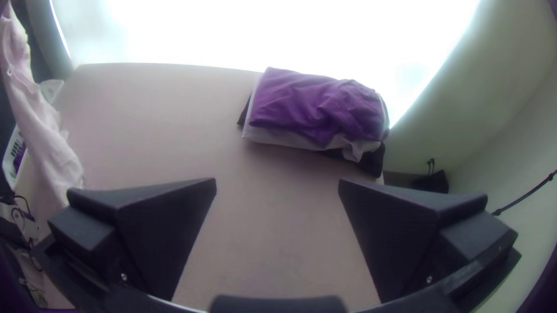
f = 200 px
Input: depth of the spot at x=128, y=73
A. 50.4 cm B. 200.3 cm C. 100.4 cm
Output: A. 50.4 cm
Input: depth of the spot at x=423, y=105
A. 158.5 cm B. 73.5 cm
Output: B. 73.5 cm
Input: depth of the spot at x=323, y=48
A. 60.3 cm B. 85.1 cm
Output: A. 60.3 cm
Input: depth of the spot at x=227, y=197
A. 151.2 cm B. 35.3 cm C. 57.3 cm D. 93.1 cm
Output: B. 35.3 cm
Input: depth of the spot at x=126, y=119
A. 25.3 cm B. 40.9 cm
Output: B. 40.9 cm
Input: depth of the spot at x=347, y=10
A. 88.7 cm B. 163.6 cm C. 48.1 cm D. 26.1 cm
Output: C. 48.1 cm
Input: Find the distance between the spot at x=401, y=179 and the camera.
A. 128.9 cm B. 272.0 cm C. 61.1 cm
Output: A. 128.9 cm
